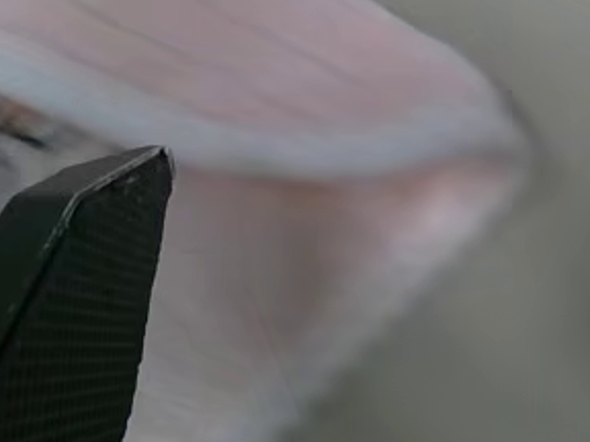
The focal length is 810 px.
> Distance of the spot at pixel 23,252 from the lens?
71 millimeters
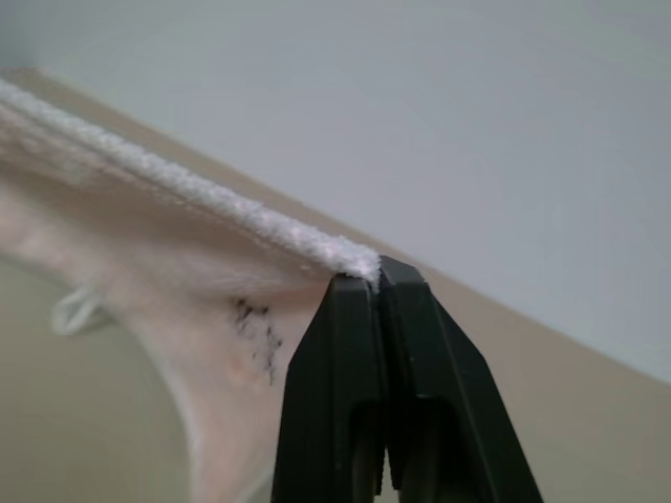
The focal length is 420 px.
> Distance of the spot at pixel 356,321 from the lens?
70 millimeters
